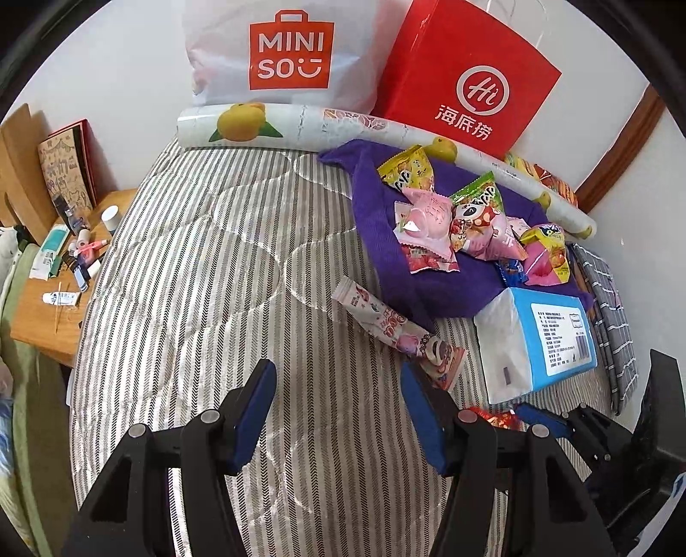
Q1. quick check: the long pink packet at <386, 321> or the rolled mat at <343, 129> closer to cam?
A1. the long pink packet

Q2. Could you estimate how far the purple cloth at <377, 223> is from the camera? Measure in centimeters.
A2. about 20.6 centimeters

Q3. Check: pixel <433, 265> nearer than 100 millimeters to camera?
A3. no

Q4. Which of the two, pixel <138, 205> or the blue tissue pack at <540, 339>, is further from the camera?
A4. pixel <138, 205>

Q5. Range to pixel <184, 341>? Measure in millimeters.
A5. about 163 millimeters

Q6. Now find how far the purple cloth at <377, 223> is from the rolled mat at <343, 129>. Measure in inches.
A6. about 5.7 inches

